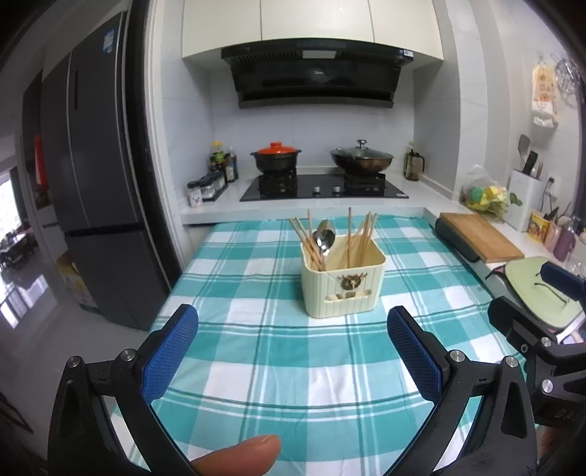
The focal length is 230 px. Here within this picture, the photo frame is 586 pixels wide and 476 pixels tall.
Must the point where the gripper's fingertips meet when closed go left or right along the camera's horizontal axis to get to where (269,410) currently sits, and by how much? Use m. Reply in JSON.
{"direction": "left", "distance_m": 0.034}

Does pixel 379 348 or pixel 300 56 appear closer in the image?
pixel 379 348

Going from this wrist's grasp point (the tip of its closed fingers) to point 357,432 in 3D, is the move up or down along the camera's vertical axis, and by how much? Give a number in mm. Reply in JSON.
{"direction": "down", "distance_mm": 241}

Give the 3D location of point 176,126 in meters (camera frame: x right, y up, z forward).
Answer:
(-0.480, 0.486, 0.769)

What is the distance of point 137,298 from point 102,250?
1.099 ft

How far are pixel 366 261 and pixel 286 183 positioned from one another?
2.201 ft

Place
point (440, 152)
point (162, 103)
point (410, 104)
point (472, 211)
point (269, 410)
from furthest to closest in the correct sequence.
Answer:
point (410, 104) → point (440, 152) → point (472, 211) → point (162, 103) → point (269, 410)

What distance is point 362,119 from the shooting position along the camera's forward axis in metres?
1.15

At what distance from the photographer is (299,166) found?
4.304 feet

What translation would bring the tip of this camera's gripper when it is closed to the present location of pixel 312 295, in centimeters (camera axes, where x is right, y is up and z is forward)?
(4.2, -6.5, 28.7)

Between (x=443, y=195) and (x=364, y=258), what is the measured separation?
79.8cm

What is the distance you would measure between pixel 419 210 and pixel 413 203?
5.1cm

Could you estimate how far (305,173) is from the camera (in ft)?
4.24

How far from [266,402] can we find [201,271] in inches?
16.47

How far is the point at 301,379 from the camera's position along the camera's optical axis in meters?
0.33

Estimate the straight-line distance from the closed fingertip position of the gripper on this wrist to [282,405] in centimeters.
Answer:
26.8

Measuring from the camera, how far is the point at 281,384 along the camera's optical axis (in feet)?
1.05

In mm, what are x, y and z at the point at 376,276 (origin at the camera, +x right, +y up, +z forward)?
(161, -64, 402)

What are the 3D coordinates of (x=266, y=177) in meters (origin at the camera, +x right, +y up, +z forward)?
(-0.115, 0.309, 1.042)

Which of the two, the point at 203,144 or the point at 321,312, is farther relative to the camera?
the point at 203,144

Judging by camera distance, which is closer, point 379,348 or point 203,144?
point 379,348

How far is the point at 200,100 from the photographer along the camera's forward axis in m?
0.95

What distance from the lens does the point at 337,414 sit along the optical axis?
0.865 ft

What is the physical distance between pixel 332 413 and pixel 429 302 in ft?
1.11

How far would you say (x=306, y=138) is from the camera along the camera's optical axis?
122.5cm

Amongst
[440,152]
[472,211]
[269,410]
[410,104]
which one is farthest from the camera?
[410,104]

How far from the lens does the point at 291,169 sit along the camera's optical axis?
3.436 feet
